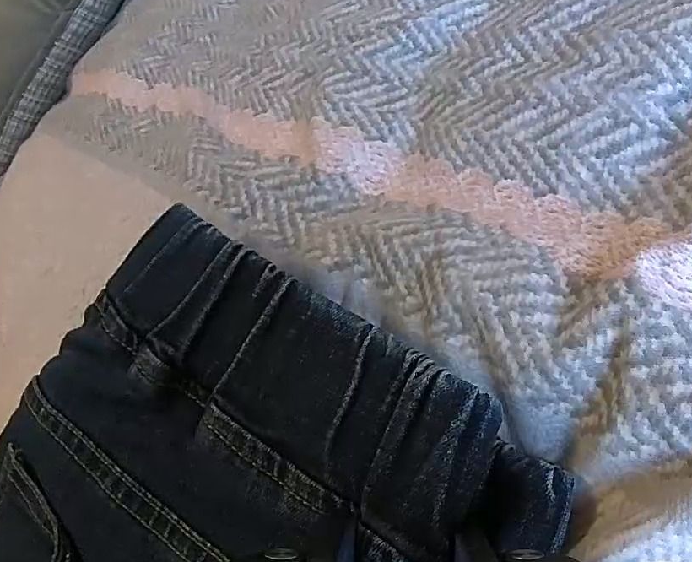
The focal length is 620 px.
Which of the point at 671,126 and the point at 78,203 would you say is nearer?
the point at 671,126

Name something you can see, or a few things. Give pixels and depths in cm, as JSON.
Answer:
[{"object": "grey-and-white herringbone woven throw", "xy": [660, 88], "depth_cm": 16.7}, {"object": "elastic waistband", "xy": [305, 334], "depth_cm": 17.9}, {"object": "grey cushion", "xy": [19, 37], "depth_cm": 54.5}]

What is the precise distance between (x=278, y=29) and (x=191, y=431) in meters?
0.261

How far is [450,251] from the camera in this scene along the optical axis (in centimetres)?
19.7

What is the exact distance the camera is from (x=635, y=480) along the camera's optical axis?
13.0cm

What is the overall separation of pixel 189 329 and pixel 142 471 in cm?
4.8

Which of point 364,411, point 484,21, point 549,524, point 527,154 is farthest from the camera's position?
point 484,21

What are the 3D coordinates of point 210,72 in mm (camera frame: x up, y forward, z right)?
(134, 381, -87)

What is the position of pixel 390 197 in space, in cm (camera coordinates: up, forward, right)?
(3.1, 23.3, 1.6)

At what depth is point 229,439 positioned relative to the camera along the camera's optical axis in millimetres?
176

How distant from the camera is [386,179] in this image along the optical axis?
0.239m

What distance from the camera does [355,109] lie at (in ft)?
0.892

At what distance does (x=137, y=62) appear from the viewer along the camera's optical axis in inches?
18.25

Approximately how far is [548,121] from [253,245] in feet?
0.442

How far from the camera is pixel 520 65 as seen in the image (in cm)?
21.4

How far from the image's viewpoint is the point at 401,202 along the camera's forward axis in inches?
8.97

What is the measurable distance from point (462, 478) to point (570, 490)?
2.6 cm

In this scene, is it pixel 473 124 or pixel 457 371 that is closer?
pixel 457 371
